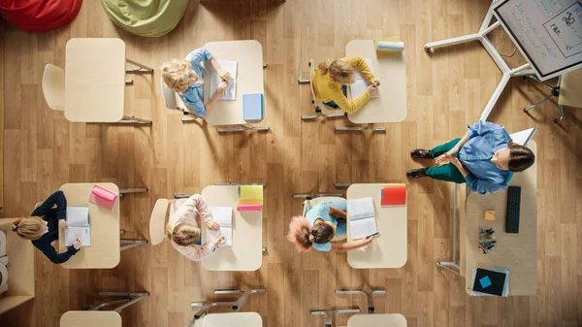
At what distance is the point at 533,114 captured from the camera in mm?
3209

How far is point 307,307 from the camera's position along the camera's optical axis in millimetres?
3170

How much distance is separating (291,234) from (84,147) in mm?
2430

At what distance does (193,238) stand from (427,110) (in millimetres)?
2499

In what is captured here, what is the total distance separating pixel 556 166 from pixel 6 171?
5.51m

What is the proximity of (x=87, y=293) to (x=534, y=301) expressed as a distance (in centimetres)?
444

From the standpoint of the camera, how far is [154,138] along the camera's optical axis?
3.24m

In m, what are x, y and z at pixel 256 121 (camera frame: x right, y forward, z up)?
(-0.28, 2.58, 0.33)

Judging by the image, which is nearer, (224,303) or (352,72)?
(352,72)

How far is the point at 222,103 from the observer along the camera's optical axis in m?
2.60

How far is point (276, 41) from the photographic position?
3225 millimetres

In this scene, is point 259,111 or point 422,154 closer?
point 259,111

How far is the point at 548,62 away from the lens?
2.47 m

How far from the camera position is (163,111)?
3.25m

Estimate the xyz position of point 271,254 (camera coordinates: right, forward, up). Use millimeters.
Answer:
(-197, 3189, -903)

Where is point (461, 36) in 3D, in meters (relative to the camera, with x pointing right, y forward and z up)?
(1.70, 3.21, 1.27)

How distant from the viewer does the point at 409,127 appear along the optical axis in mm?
3219

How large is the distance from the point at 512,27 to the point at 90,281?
174 inches

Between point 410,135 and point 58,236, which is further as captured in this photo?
point 410,135

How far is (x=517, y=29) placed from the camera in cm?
252

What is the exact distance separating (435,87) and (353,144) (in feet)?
3.26
